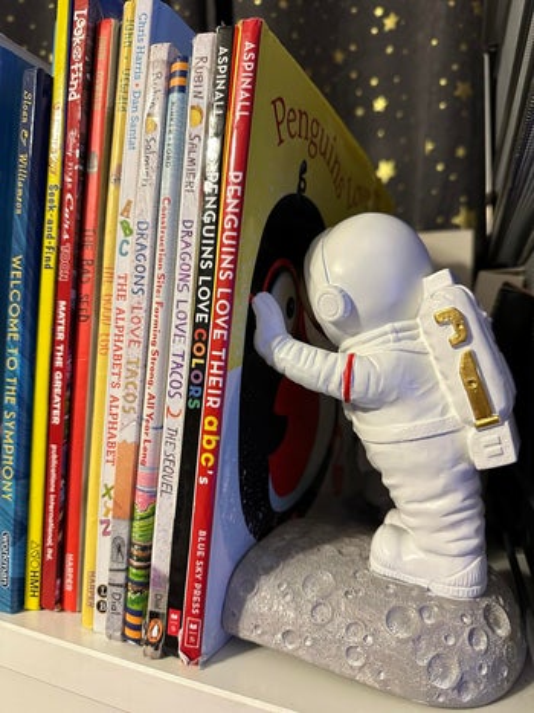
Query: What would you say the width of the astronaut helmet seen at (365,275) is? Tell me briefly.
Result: Just about 5.4 centimeters.
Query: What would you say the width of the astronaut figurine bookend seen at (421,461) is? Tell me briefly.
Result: Just about 12.2 centimeters.
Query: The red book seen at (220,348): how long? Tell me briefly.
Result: It's 26.2 centimeters long.
